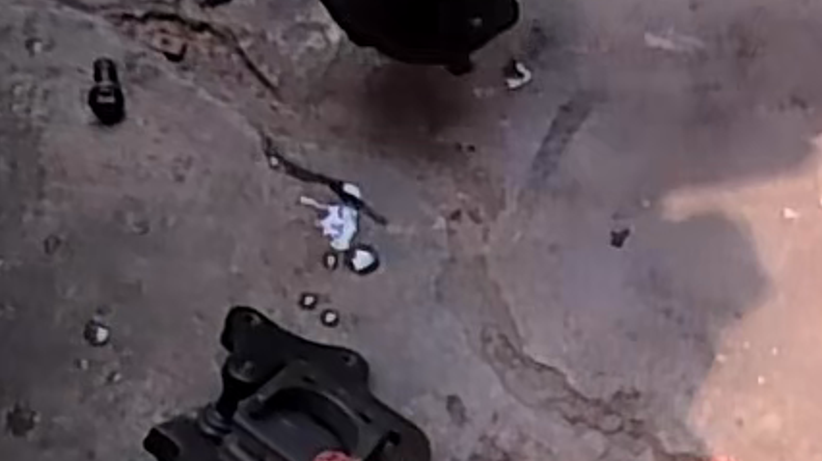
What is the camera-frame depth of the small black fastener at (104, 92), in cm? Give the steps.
Edges: (106, 57), (106, 127)
Real size across the view ≈ 3.1 cm
Size in the image = 127 - 57 = 70 px
Focal length ≈ 1120 px
Depth = focal length × real size / size in the image = 1120 × 3.1 / 70 = 49.6 cm
